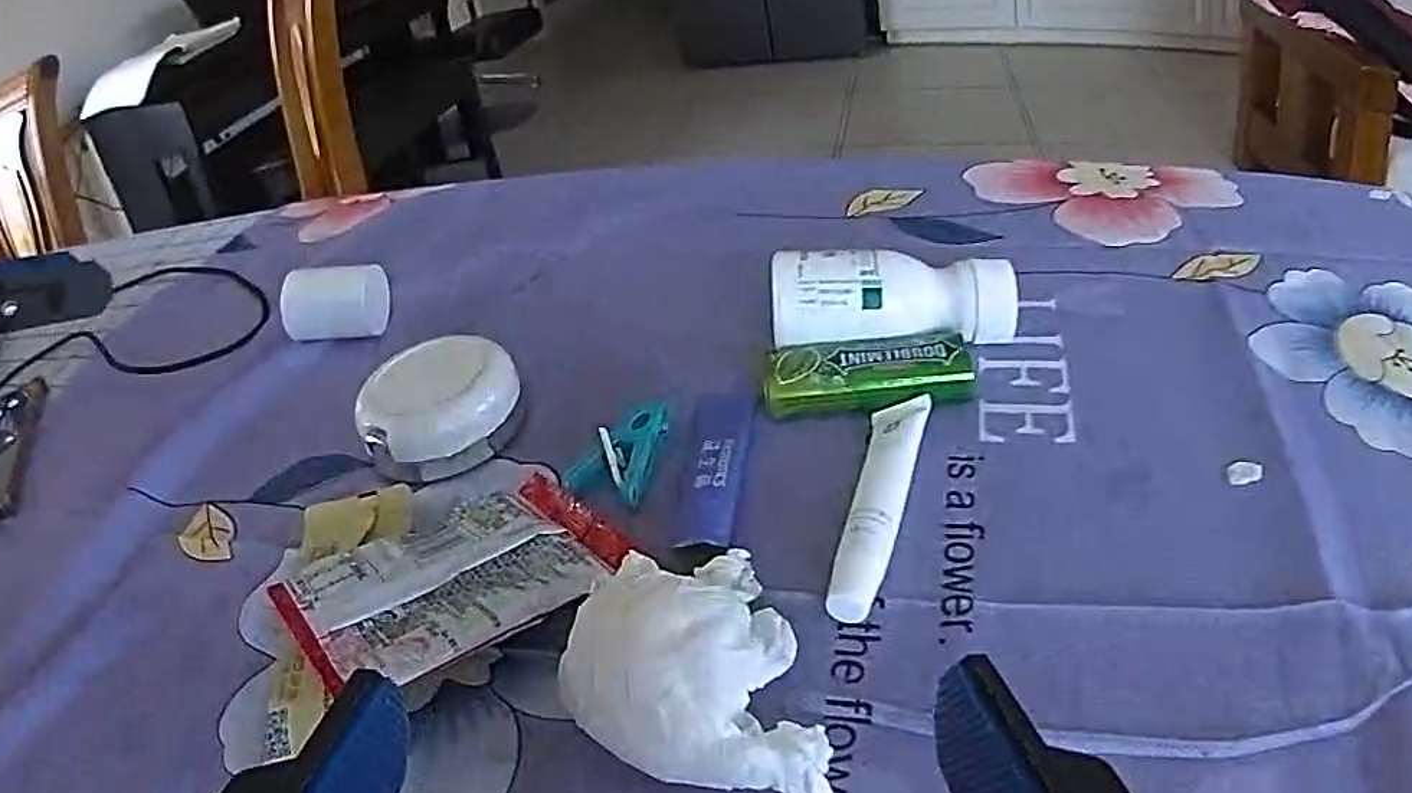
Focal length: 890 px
**Question:** If we keep only the pixel columns to the right of the teal clip's center, is the white bottle at pixel <887, 295>'s center kept?
**Answer:** Yes.

**Question:** Seen through the back of a slide of this image, which side holds the red-edged printed wrapper, right or left?
**Answer:** Right.

**Question:** Assuming x increases rightward, does the red-edged printed wrapper have a larger x-coordinate than the image's centre pixel?
**Answer:** No.

**Question:** If the camera's view of one object were obstructed by the other after lining them up, which would be getting obstructed, the white bottle at pixel <887, 295> or the crumpled white tissue?
**Answer:** The white bottle.

